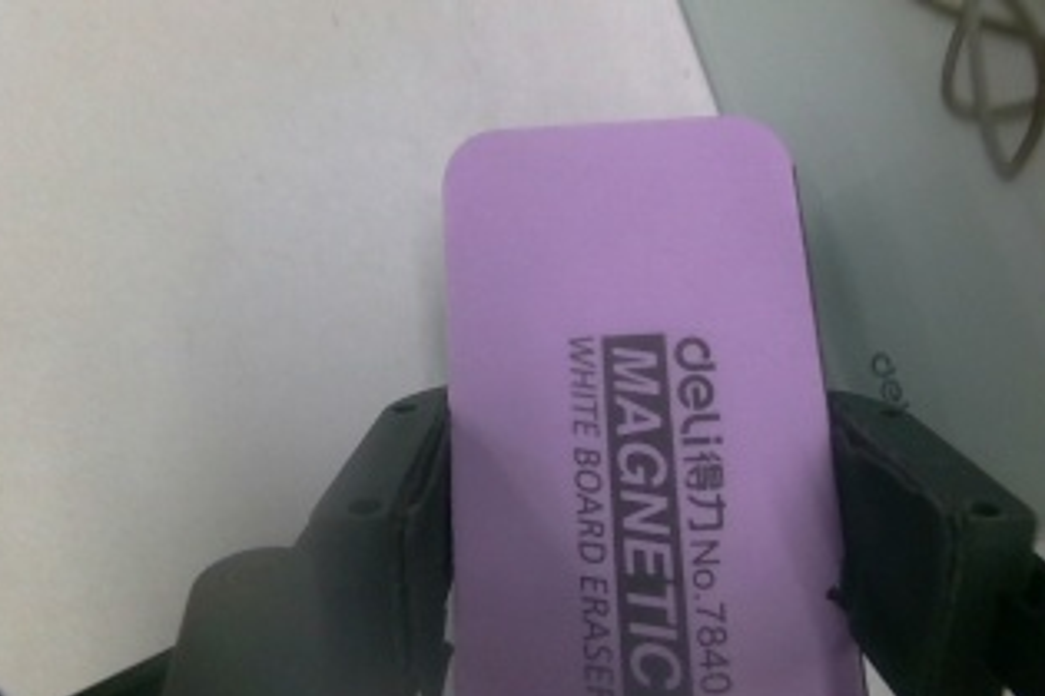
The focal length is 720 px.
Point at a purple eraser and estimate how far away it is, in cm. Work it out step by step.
Position in the image: (658, 667)
Edges: (457, 463), (828, 456)
Span in pixels = √((828 − 457)² + (463 − 456)²) = 371 px
Real span ≈ 4.3 cm
Depth = focal length × real span ÷ span in pixels = 720 × 4.3 ÷ 371 = 8.3 cm
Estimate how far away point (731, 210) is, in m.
0.086
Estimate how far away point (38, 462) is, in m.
0.128
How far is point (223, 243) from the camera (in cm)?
13.7
